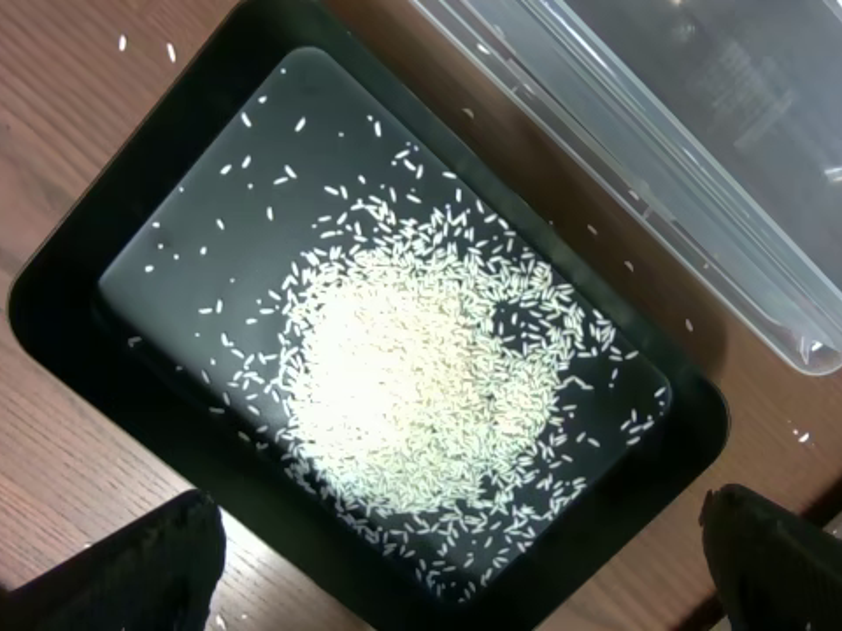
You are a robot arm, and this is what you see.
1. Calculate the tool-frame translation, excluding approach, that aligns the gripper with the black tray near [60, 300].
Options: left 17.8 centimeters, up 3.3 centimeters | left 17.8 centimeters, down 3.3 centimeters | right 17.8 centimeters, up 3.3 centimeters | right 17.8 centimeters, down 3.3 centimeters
left 17.8 centimeters, down 3.3 centimeters
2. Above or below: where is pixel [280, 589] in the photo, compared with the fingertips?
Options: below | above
below
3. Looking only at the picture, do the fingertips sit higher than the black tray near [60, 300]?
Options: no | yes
no
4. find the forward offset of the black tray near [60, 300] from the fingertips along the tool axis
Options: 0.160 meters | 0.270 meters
0.160 meters
